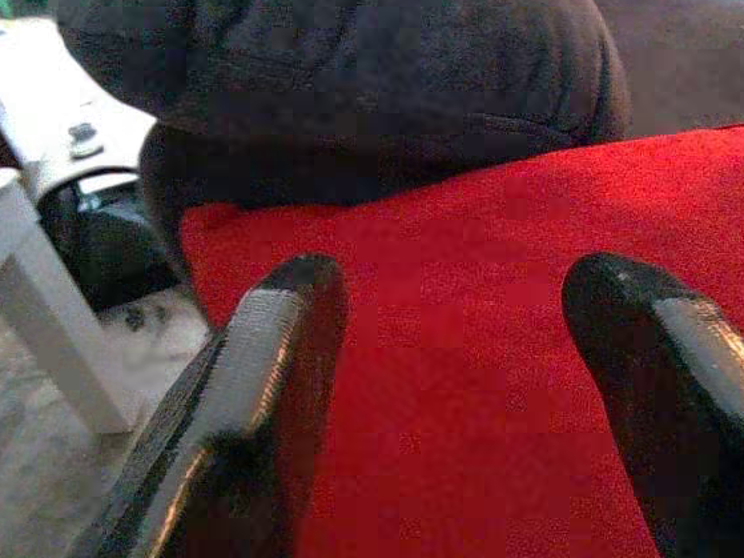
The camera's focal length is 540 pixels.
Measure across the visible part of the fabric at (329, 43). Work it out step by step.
Physical span: about 22.7 cm
Edge pixels: (65, 43), (611, 43)
Apparent span = 611 - 65 = 546 px
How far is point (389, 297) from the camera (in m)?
0.207
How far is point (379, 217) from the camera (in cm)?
22.9
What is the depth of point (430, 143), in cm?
22.9
